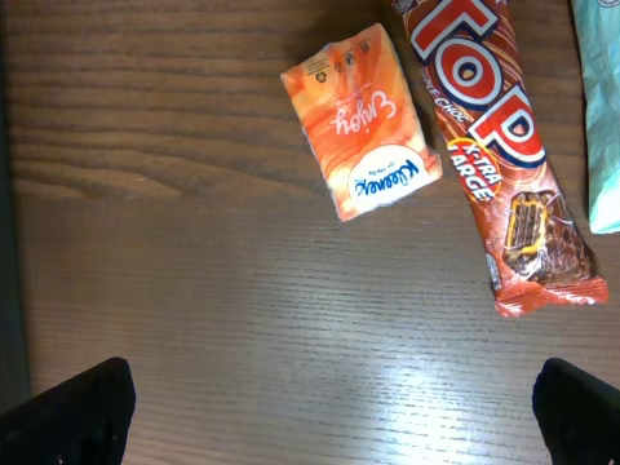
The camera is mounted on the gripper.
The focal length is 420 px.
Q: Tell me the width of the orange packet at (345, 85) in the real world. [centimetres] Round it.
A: 5
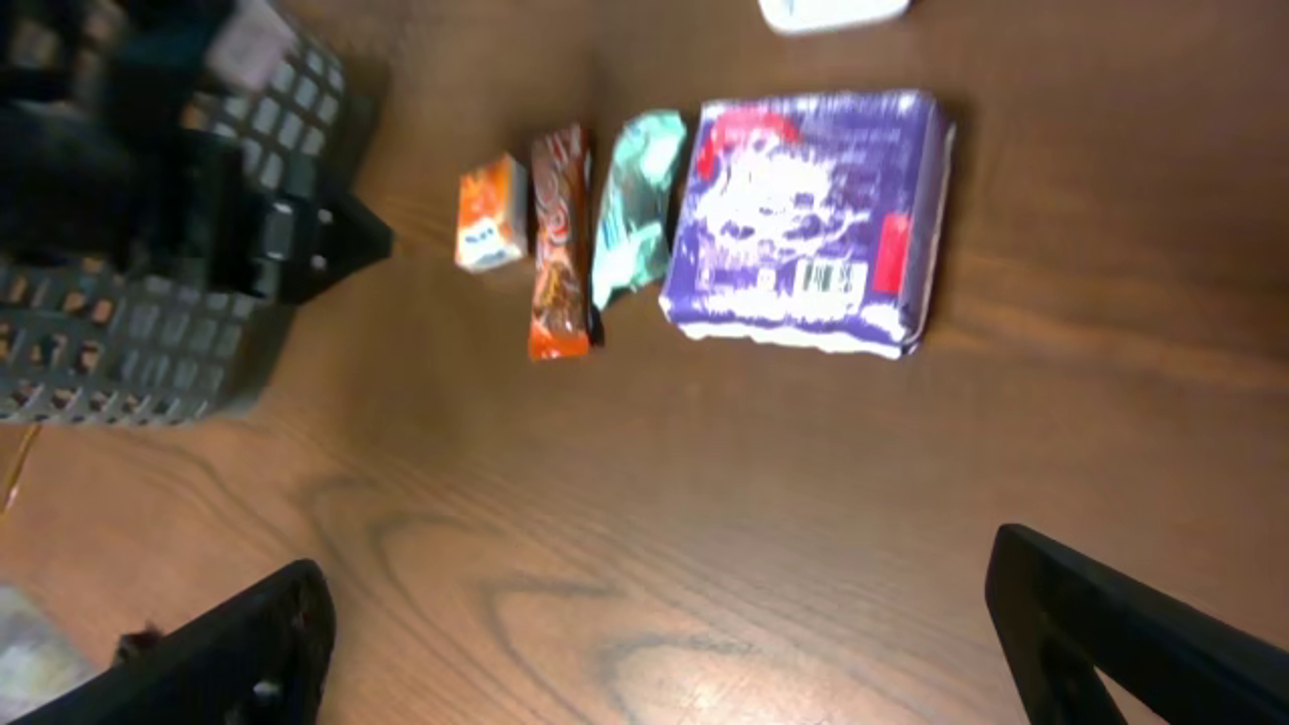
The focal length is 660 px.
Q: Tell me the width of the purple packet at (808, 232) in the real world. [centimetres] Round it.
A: 13
